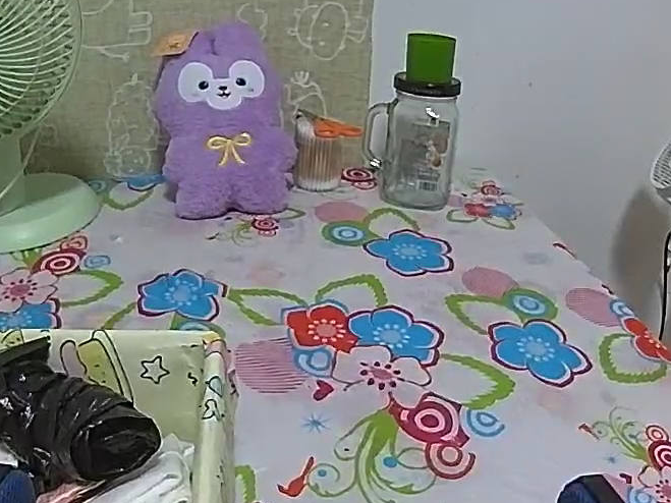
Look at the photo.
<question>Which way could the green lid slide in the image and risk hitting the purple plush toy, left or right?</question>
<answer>left</answer>
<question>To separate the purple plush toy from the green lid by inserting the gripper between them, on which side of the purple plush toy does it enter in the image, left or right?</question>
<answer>right</answer>
